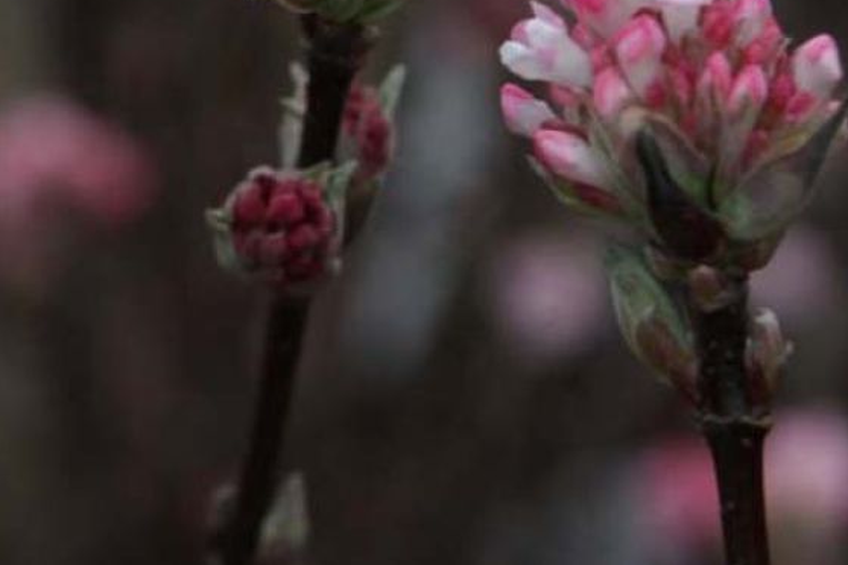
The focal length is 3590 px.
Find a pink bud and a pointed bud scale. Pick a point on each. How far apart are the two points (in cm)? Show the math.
Pink bud: pixel (278, 228), depth ≈ 33.8 cm
Pointed bud scale: pixel (651, 319), depth ≈ 32.6 cm
Offset across the image ≈ 3.4 cm
Depth offset = 33.8 - 32.6 = 1.2 cm
Distance = sqrt(offset across the image^2 + depth offset^2) = sqrt(3.4^2 + 1.2^2) = 3.6 cm
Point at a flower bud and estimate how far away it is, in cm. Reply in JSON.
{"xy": [675, 97], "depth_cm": 32.4}
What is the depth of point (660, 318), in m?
0.326
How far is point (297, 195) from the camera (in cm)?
33.8
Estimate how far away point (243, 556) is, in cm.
37.2
